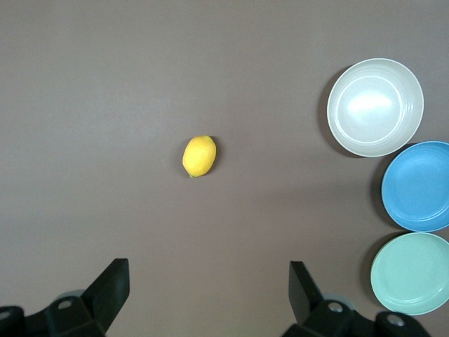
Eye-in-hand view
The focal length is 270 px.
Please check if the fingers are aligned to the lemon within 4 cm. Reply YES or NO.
NO.
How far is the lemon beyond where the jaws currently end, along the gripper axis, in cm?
37.9
